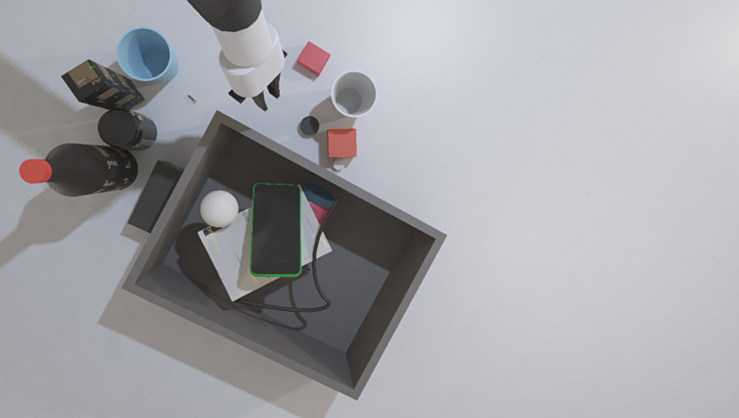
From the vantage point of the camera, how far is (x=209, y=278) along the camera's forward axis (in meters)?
0.994

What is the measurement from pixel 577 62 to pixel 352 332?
0.667m

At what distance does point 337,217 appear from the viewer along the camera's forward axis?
3.323ft

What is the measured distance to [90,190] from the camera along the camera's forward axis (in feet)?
2.564

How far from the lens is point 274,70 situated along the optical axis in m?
0.681

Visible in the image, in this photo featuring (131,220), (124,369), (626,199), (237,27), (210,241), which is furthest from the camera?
(626,199)

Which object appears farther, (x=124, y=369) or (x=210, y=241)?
(x=124, y=369)

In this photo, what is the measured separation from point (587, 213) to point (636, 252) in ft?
0.431

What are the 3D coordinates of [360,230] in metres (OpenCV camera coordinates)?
(-0.017, 0.040, 1.020)

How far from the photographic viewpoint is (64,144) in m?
0.768

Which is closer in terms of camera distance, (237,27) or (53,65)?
(237,27)

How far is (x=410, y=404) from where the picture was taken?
41.89 inches

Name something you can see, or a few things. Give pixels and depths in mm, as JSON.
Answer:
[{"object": "box", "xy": [102, 87], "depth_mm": 764}, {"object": "bottle", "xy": [82, 169], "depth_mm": 751}, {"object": "cap", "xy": [309, 125], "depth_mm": 980}, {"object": "jar", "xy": [126, 130], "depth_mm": 848}]

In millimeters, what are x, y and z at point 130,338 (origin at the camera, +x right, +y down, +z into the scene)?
(-430, 233, 989)

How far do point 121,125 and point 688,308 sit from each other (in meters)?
1.116

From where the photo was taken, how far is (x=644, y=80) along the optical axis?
106.6 centimetres

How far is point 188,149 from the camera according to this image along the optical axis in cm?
97.3

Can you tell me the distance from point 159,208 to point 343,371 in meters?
0.414
